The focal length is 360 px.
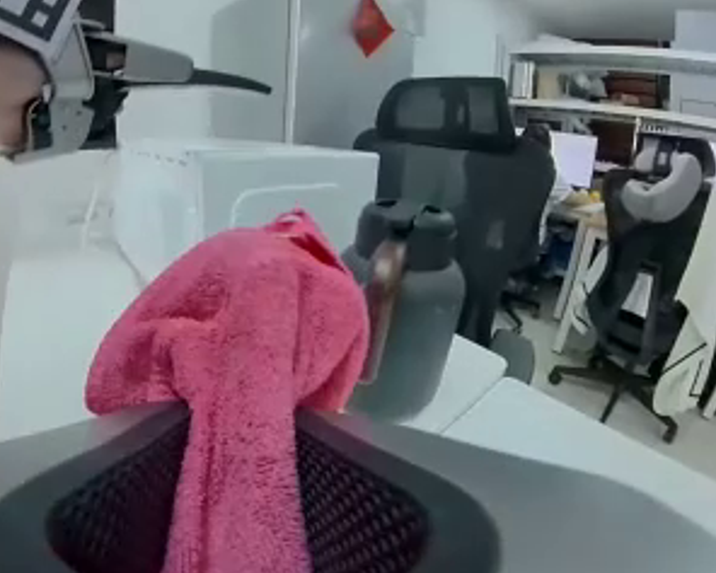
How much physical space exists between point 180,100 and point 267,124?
44.5 centimetres

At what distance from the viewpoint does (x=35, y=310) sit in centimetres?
43.2

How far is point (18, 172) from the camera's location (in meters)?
0.788

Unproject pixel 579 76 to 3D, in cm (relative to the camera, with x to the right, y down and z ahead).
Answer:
(207.8, -173.8, 286.2)

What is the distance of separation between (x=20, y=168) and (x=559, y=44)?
3737 mm

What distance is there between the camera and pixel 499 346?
672 millimetres

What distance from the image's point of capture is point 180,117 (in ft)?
3.658

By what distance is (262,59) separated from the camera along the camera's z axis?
0.904m

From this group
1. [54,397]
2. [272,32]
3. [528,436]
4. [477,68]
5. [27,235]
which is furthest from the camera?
[477,68]

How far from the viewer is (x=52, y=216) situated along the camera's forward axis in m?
0.883

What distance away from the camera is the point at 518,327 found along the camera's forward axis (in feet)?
7.378

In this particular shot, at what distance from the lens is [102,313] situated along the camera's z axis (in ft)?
1.551

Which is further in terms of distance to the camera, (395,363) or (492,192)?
(492,192)

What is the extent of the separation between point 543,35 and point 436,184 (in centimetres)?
364.3

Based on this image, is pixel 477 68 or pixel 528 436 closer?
pixel 528 436

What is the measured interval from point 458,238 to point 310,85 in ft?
1.773

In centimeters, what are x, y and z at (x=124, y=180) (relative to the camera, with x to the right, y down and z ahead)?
(-38.7, -17.4, 50.8)
